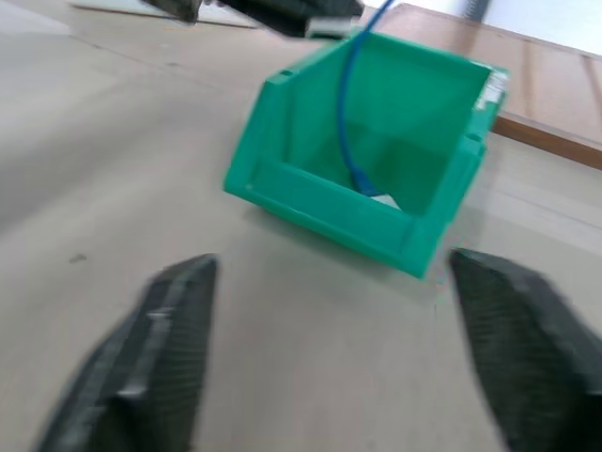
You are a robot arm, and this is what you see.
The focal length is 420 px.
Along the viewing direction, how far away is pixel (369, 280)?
From the viewpoint of this photo, pixel (369, 280) is 9.0 inches away.

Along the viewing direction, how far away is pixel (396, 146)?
From the viewpoint of this photo, pixel (396, 146) is 13.0 inches away.

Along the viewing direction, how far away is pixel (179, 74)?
From the viewpoint of this photo, pixel (179, 74) is 15.2 inches away.

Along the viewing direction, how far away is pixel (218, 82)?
From the viewpoint of this photo, pixel (218, 82) is 15.1 inches away.

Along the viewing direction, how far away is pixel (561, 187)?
From the viewpoint of this photo, pixel (561, 187) is 13.1 inches away.

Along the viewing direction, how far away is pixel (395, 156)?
From the viewpoint of this photo, pixel (395, 156) is 12.7 inches away.

